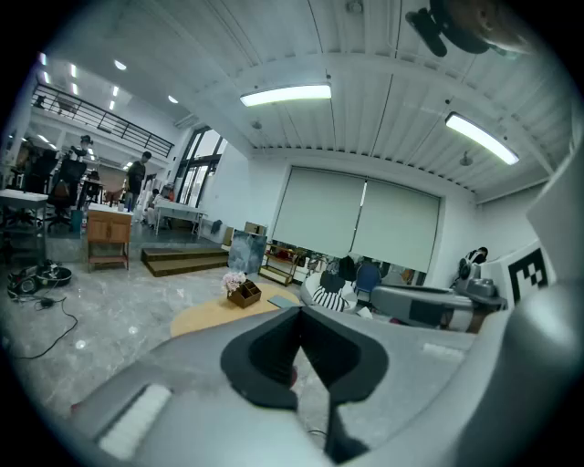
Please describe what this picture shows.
A wide-angle view from behind a dark two-fingered gripper shows a spacious white room with a light wooden table, pale window blinds, various furniture and several people in the background.
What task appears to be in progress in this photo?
A gripper is being held or moved near a table in a large room, with no object visibly grasped.
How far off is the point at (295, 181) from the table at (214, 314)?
2.84 metres
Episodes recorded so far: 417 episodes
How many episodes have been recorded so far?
So far, 417 episodes have been recorded.
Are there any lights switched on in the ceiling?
Yes, there are.
